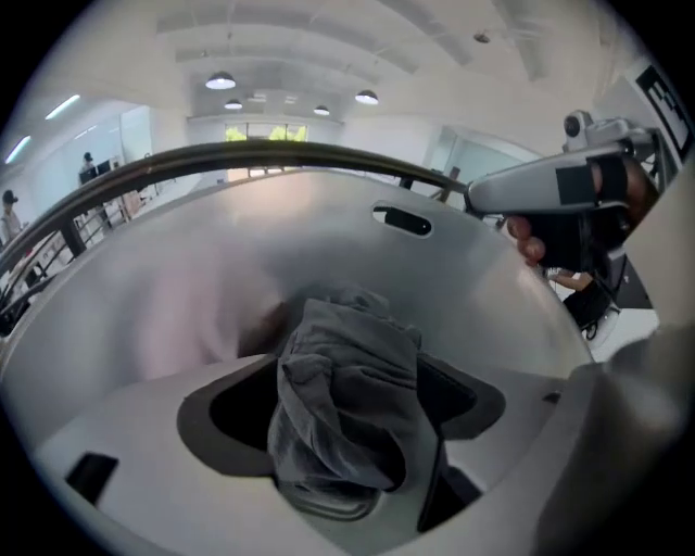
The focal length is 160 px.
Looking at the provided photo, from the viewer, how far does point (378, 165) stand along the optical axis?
571mm

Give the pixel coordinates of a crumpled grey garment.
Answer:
[349, 402]

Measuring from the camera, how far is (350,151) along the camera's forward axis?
1.644 feet
